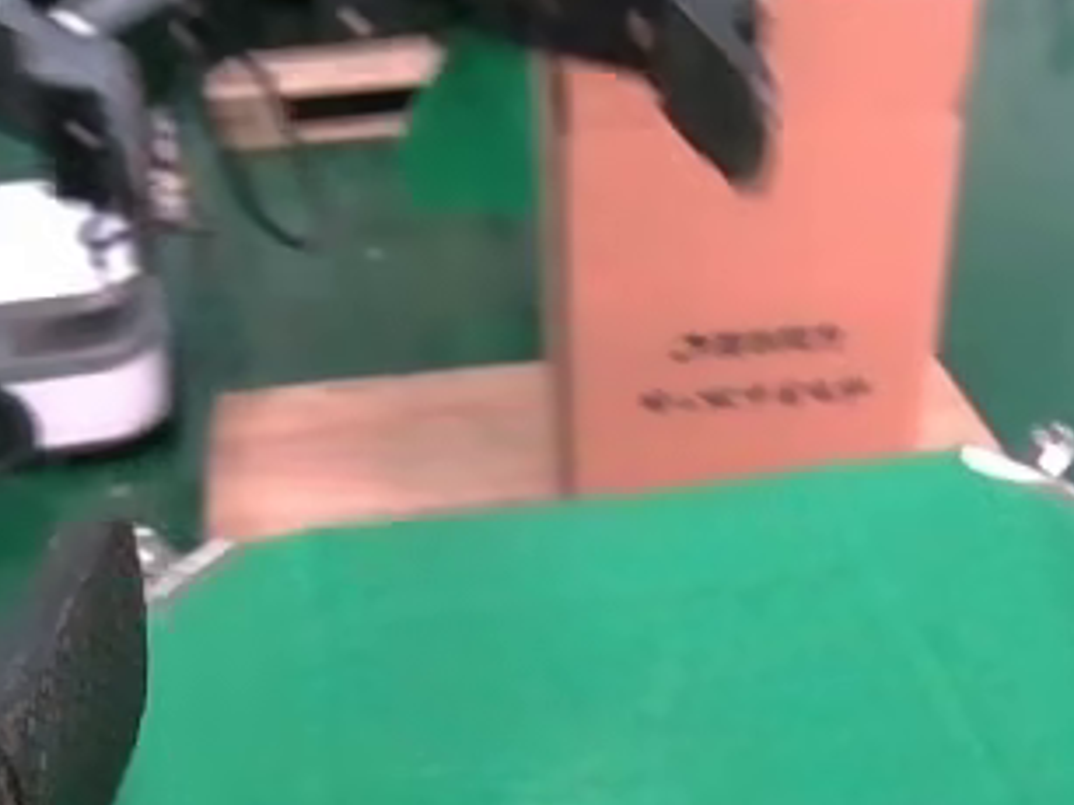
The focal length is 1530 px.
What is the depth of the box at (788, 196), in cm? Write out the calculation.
True span ≈ 42.7 cm
Edge pixels: (547, 196), (953, 196)
Span in pixels = 953 − 547 = 406 px
Depth = focal length × true span / span in pixels = 1530 × 42.7 / 406 = 160.9 cm
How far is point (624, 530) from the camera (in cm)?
98.0
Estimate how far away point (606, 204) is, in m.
1.58
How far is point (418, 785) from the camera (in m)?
0.80
